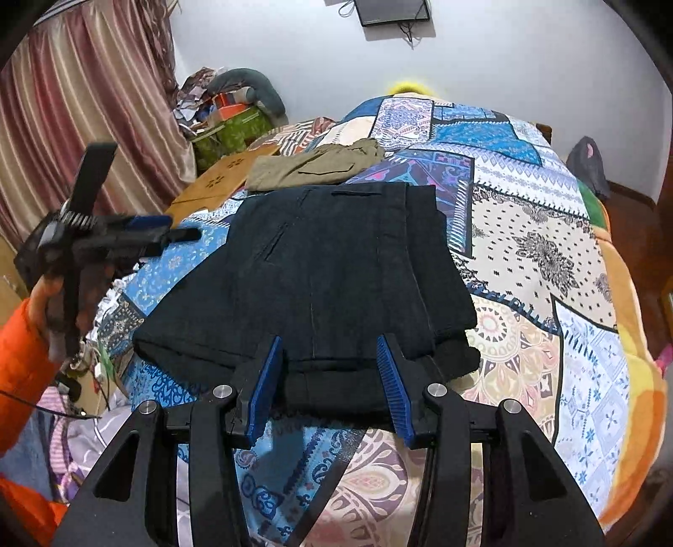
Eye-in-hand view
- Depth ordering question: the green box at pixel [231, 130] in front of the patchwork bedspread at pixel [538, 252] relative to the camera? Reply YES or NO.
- NO
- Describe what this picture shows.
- A robot gripper with two jaws reaches toward folded dark clothing on a bed with a patchwork cover, while a person at the left holds another black device.
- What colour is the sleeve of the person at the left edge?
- Bright orange
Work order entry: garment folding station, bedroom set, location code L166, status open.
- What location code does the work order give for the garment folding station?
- The location code is L166.
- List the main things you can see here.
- Gripper jaws, folded dark garment, olive folded garment, patchwork bedspread, striped curtain, hand-held black device, orange sleeve
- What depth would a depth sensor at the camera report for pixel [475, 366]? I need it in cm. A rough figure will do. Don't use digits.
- Twelve centimetres
